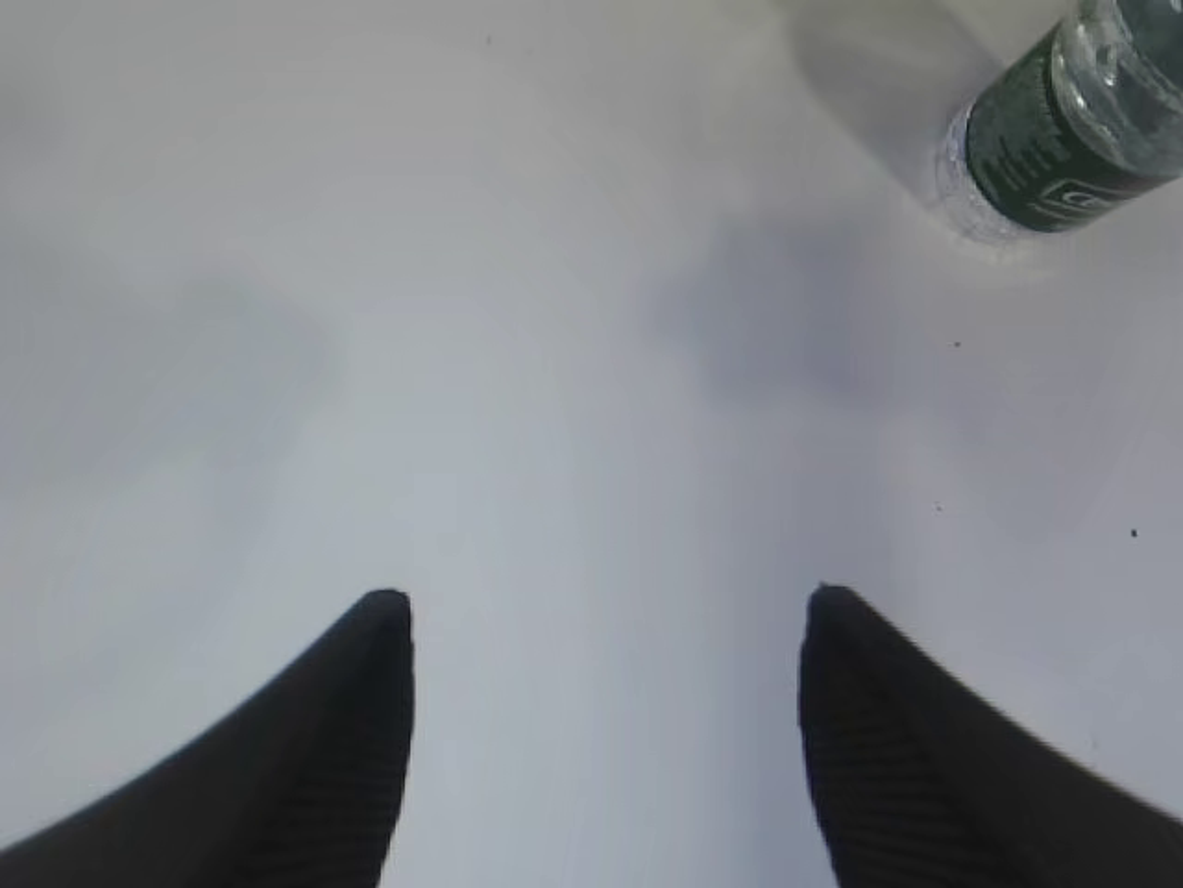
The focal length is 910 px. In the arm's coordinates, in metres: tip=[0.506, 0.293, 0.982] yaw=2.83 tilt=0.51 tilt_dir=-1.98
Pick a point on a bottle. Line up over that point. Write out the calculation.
Bottle: at (1074, 134)
Spot straight below the gripper: (566, 581)
Gap right in the image: about 0.141 m
Gap up in the image: about 0.132 m
Image right, in the arm's axes = (cos(yaw), sin(yaw)) = (cos(2.83), sin(2.83)) = (-0.952, 0.307)
Image up, in the arm's axes = (-sin(yaw), cos(yaw)) = (-0.307, -0.952)
Move = gap right * image right + gap up * image up = 0.141 * (-0.952, 0.307) + 0.132 * (-0.307, -0.952) = (-0.175, -0.082) m
Goal = tip + move = (0.506, 0.293) + (-0.175, -0.082) = (0.331, 0.211) m
Distance to move = sqrt((-0.175)^2 + (-0.082)^2) = 0.193 m
Lined up already (within 0.02 m)? 0.193 >= 0.02, so no
